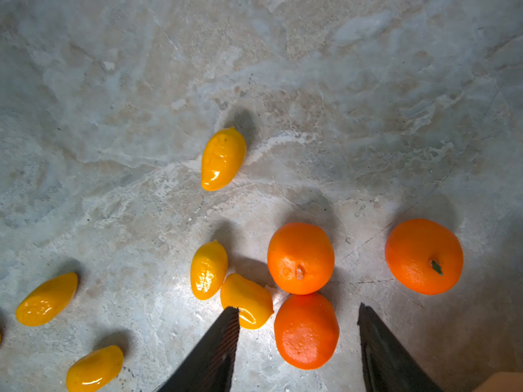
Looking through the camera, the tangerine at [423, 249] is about 0.127 m away.
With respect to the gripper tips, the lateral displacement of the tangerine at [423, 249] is 0.074 m right.
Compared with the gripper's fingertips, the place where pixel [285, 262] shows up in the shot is higher.
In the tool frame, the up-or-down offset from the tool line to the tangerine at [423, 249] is 0.004 m up.
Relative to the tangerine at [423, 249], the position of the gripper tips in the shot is lower.
